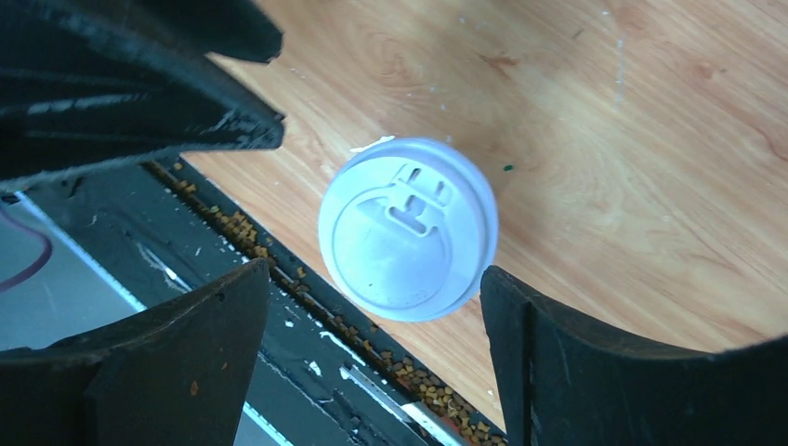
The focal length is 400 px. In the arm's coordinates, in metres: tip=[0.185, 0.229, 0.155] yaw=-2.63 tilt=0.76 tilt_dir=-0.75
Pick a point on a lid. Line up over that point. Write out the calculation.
Lid: pixel (409, 213)
Going straight down, the gripper lands at: (401, 246)
Offset right in the image ≈ 0.003 m
Offset up in the image ≈ 0.016 m
Image right, in the arm's axes = (cos(yaw), sin(yaw)) = (cos(-2.63), sin(-2.63)) = (-0.872, -0.490)
Image up, in the arm's axes = (-sin(yaw), cos(yaw)) = (0.490, -0.872)
Move = offset right × image right + offset up × image up = 0.003 × (-0.872, -0.490) + 0.016 × (0.490, -0.872) = (0.005, -0.015) m
New position = tip + move = (0.185, 0.229) + (0.005, -0.015) = (0.190, 0.214) m
Distance to move = √(0.005² + (-0.015)²) = 0.016 m
Lined up to begin with (within 0.02 m)? 0.016 < 0.02, so yes
